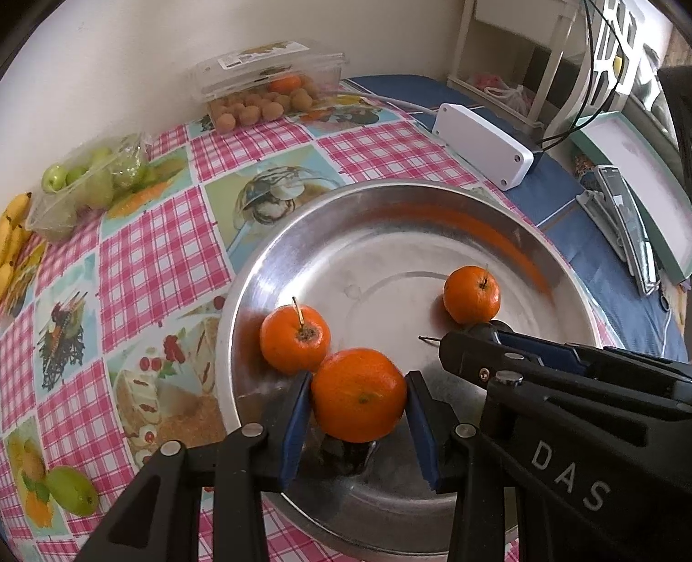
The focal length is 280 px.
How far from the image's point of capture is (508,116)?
15.12 inches

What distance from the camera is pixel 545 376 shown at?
60 mm

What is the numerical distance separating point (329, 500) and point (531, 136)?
56.7cm

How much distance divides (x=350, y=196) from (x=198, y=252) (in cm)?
12.1

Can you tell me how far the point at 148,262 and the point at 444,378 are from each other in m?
0.23

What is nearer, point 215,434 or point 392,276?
point 215,434

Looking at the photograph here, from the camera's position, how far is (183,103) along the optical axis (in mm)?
298

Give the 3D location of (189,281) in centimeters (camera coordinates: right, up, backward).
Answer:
(-11.3, 0.1, -18.1)

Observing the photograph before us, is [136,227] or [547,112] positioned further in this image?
[547,112]

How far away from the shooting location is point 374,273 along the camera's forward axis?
0.608 ft

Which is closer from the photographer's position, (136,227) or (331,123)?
(136,227)

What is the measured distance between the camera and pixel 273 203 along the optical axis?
0.22m

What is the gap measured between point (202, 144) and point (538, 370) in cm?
37.3

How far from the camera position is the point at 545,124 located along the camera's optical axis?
14.12 inches

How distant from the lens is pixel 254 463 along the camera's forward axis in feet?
0.20

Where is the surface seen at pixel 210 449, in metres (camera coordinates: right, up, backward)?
(-0.042, -0.050, -0.066)

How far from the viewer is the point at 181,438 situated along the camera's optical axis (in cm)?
12.6
